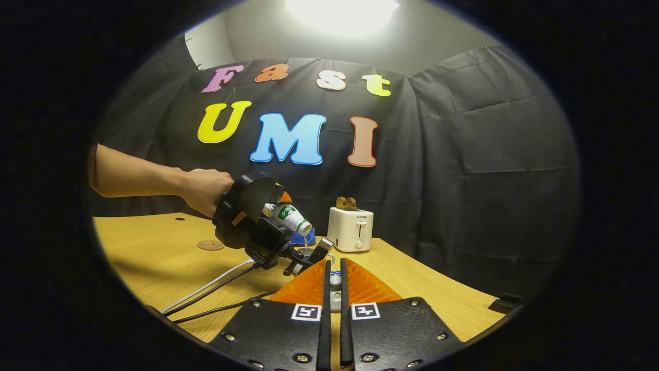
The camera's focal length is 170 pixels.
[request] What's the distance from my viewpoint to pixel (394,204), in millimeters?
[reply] Around 783 mm
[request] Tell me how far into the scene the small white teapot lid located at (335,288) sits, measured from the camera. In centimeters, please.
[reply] Around 9.1 cm
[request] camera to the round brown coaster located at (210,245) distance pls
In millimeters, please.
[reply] Around 389 mm
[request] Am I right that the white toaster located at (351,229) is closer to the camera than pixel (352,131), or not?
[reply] Yes
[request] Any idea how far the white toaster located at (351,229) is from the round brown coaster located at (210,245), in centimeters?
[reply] Around 48.0 cm
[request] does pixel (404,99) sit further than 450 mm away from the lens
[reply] Yes
